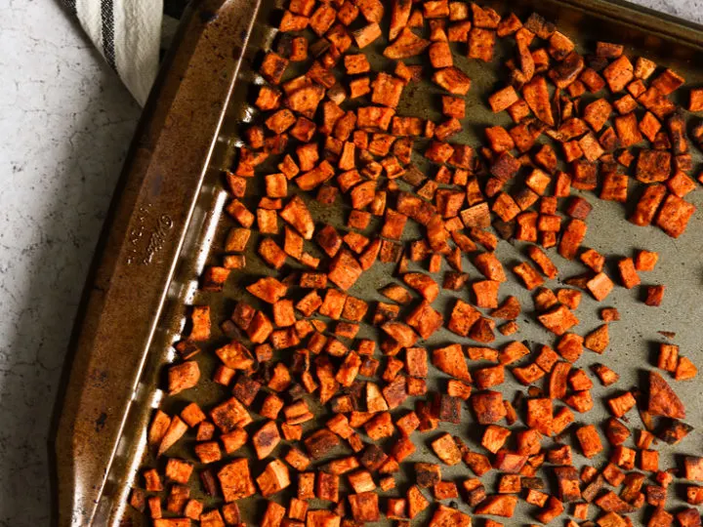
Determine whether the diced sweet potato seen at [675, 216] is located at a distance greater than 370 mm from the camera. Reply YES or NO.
YES.

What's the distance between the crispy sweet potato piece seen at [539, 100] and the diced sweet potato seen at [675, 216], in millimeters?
Around 88 mm.

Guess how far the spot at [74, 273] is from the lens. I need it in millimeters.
Around 571 mm.

